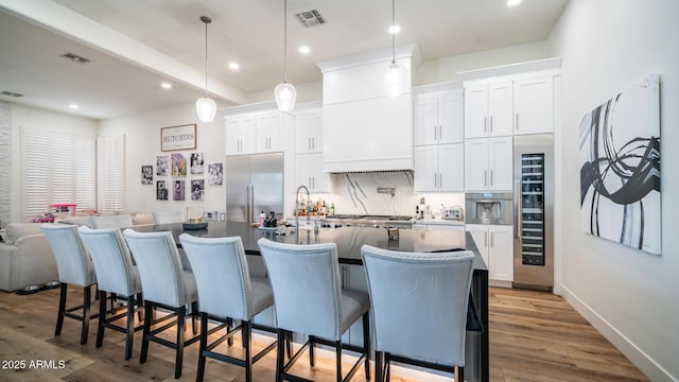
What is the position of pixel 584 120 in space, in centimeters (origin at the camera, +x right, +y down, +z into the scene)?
(238, -69, 285)

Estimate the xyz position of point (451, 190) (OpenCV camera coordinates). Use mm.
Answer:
(1543, -7, 4039)

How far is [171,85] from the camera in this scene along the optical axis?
5109mm

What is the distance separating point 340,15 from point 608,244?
346 cm

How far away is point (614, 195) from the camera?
7.52 ft

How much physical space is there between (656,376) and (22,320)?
530 cm

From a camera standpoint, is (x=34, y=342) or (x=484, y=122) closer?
(x=34, y=342)

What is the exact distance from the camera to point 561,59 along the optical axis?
3428 mm

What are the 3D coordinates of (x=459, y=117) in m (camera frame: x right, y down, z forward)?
(1.65, -1.01, 4.01)

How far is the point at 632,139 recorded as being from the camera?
2.08 m

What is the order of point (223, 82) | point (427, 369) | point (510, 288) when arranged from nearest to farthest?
point (427, 369) → point (510, 288) → point (223, 82)

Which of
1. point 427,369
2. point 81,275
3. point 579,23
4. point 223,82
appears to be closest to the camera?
point 427,369

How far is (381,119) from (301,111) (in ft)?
4.91

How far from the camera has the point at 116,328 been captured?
2342 millimetres

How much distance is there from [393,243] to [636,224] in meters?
1.71

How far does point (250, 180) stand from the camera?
5.18 m

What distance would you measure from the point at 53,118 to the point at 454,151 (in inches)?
334

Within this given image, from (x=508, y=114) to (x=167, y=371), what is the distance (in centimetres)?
436

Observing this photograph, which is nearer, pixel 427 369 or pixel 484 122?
pixel 427 369

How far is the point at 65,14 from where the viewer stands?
3080 mm

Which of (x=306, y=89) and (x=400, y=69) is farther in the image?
(x=306, y=89)

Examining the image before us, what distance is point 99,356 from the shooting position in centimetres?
230

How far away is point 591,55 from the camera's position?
9.05ft
